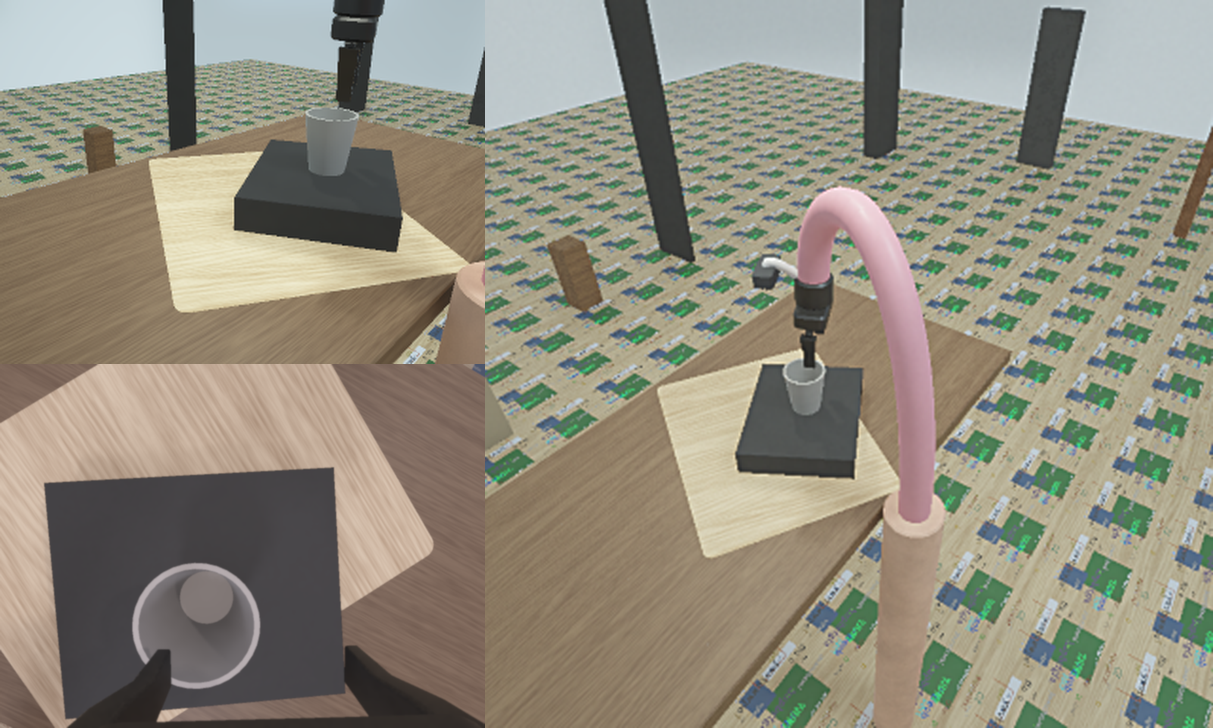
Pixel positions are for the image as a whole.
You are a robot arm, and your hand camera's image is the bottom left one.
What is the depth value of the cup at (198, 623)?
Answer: About 22.4 centimetres
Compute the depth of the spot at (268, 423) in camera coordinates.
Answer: About 27.1 centimetres
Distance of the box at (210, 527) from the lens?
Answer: About 22.8 centimetres
